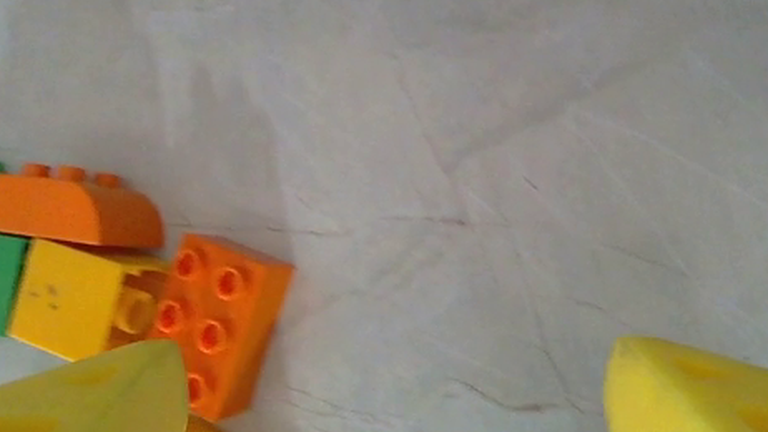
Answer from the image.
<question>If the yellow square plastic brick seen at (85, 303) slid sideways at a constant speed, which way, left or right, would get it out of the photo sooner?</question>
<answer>left</answer>
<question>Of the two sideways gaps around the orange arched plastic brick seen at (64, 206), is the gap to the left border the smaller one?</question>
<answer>yes</answer>
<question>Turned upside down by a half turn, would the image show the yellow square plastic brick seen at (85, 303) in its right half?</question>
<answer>yes</answer>
